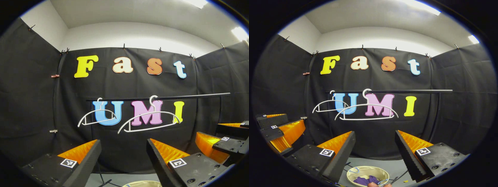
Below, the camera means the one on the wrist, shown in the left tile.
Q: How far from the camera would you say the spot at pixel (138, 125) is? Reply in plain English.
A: Somewhere near 36.0 inches.
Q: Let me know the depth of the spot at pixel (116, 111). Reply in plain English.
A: The depth is 37.5 inches.
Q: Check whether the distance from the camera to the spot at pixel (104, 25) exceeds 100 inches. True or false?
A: False.
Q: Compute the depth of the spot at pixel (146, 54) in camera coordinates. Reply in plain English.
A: Estimated at 45.0 inches.
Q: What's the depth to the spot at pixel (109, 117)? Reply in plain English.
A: I'd estimate 37.4 inches.
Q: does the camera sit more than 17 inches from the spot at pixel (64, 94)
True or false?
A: True.
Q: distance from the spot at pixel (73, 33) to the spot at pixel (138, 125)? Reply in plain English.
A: That's roughly 84.9 inches.
